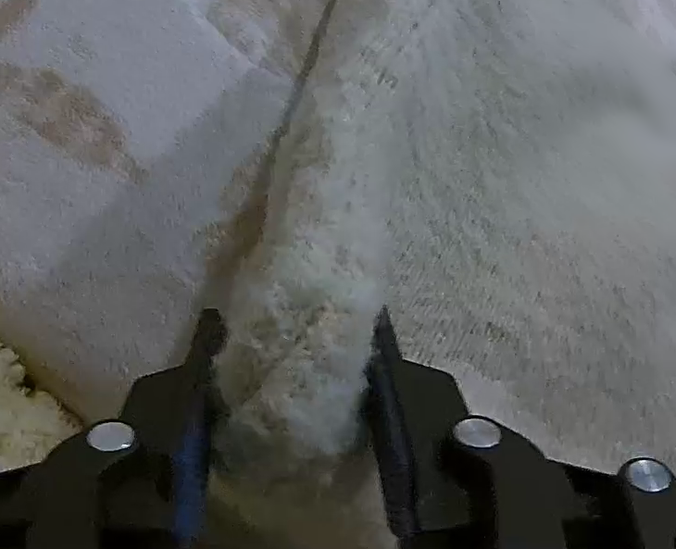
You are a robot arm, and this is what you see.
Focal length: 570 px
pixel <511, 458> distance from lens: 78 mm
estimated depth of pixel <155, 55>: 144 mm
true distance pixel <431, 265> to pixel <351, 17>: 78 mm
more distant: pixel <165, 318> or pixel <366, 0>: pixel <366, 0>
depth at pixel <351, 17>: 159 mm
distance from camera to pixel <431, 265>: 149 mm
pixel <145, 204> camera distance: 137 mm
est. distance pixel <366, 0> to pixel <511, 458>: 141 mm
